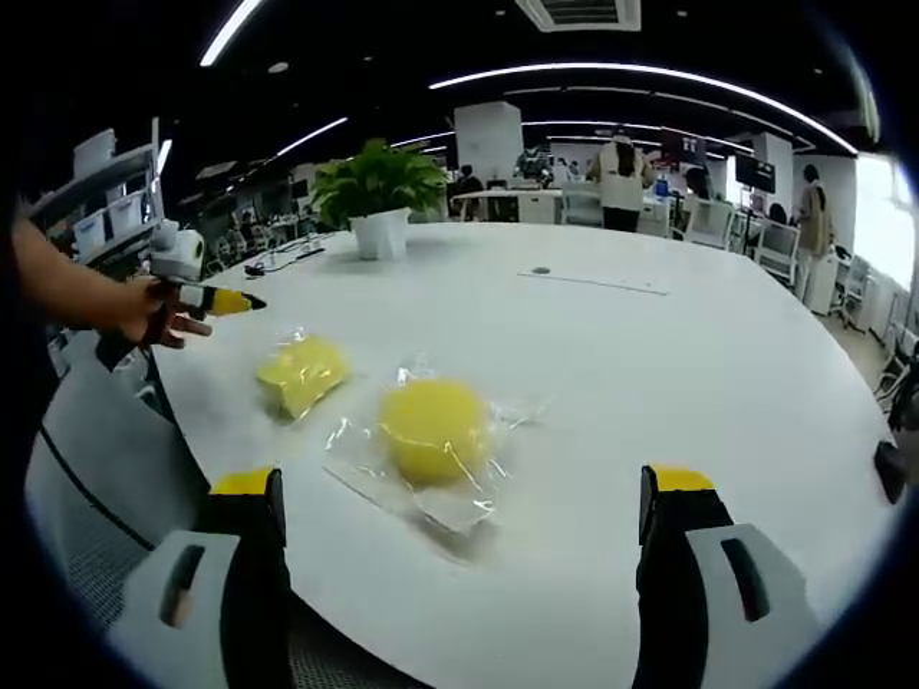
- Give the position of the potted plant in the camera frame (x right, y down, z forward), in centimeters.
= (-24.5, -36.8, 67.9)
